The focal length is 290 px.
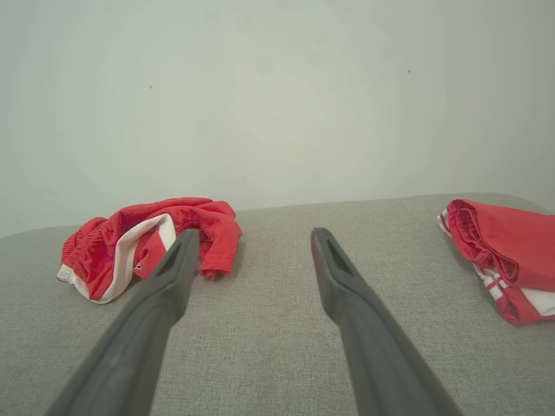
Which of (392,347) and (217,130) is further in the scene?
(217,130)

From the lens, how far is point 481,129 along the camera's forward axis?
23.78 inches

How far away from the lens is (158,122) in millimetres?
658

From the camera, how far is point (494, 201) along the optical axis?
44.3 cm

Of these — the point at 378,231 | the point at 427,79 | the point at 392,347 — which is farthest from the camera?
the point at 427,79

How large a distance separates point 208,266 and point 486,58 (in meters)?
0.64

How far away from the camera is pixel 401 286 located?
276 mm

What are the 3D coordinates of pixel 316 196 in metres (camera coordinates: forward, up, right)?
(0.698, 0.028, 0.094)

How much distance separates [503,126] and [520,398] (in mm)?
599

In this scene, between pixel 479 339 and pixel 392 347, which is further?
pixel 479 339

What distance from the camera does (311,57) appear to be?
57.5 cm

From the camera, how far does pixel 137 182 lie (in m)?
0.73

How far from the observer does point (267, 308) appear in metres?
0.27

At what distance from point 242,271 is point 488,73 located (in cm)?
61.4

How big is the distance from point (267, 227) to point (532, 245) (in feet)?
0.96

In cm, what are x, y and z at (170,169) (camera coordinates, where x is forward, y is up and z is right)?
(70.5, 9.7, -27.2)

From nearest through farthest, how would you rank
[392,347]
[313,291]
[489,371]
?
[392,347], [489,371], [313,291]

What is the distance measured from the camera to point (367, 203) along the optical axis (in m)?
0.47

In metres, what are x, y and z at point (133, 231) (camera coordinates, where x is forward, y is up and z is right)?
(0.298, -0.026, -0.156)

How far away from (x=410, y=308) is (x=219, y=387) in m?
0.17

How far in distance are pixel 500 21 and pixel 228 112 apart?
55.1cm

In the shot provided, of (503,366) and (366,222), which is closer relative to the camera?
(503,366)

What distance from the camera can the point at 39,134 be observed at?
0.70 m
